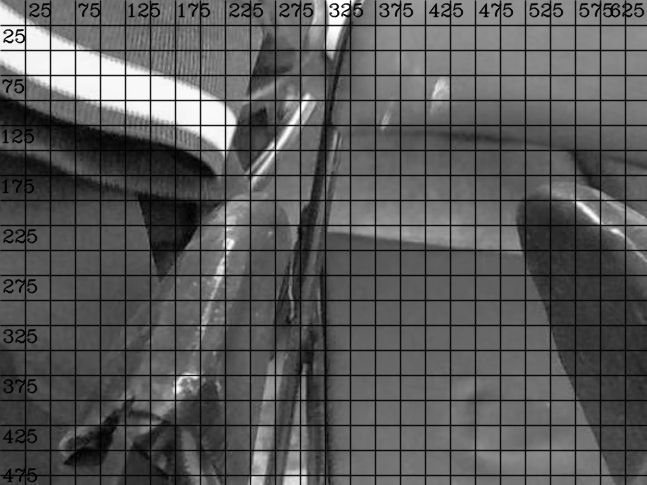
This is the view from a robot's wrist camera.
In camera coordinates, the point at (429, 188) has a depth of 72.8 centimetres.
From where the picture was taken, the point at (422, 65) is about 46.2 centimetres away.
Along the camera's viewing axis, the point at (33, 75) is 10.6 centimetres out.
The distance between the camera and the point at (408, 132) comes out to 49.3 centimetres.
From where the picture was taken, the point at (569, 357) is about 8.9 centimetres away.
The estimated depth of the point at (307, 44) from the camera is 23.9 centimetres.
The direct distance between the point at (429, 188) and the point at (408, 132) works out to 24.7 centimetres.
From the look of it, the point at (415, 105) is 47.8 centimetres from the camera.
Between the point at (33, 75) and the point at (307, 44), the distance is 15.5 centimetres.
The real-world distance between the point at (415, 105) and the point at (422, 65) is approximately 3.7 centimetres.
